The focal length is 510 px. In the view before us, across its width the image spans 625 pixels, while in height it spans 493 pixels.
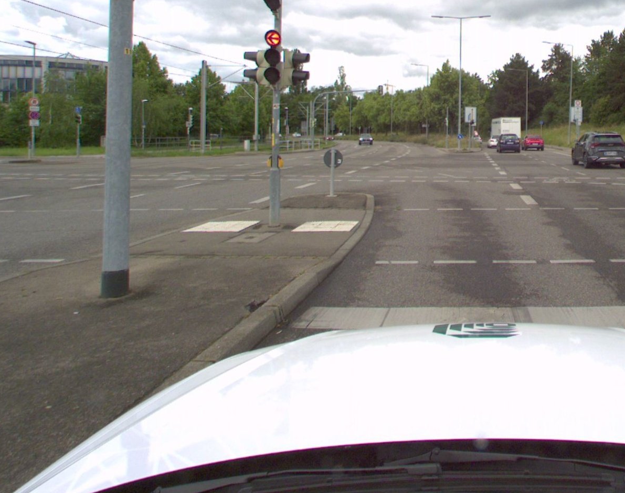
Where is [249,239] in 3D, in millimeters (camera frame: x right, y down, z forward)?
(-797, -126, 7923)

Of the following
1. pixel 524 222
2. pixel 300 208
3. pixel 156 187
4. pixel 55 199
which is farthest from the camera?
pixel 156 187

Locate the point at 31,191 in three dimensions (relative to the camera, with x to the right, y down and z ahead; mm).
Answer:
(-7597, -1772, 17515)

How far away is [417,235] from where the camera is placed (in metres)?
7.56

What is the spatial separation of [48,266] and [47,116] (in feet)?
171

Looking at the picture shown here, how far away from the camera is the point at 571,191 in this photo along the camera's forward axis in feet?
38.2

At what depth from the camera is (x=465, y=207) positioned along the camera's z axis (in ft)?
32.3

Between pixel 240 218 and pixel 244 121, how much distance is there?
2980 inches

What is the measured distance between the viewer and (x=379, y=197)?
1188 centimetres

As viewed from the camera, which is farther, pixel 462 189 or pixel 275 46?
pixel 462 189

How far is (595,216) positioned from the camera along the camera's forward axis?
26.9ft

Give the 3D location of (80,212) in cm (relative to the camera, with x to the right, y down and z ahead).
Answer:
(-432, -79, 1194)

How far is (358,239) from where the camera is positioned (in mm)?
7552

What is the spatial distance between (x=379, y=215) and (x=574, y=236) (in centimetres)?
371

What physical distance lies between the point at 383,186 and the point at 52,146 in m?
46.7

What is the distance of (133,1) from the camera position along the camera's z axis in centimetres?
473

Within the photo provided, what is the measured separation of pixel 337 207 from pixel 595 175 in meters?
10.7

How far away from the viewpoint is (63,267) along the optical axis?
22.0ft

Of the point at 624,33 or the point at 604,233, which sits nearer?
the point at 604,233

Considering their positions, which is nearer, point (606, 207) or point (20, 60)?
point (606, 207)

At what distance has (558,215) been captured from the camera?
8.56 meters

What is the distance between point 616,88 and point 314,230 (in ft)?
225

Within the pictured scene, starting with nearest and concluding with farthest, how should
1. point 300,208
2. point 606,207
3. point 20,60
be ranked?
point 606,207, point 300,208, point 20,60
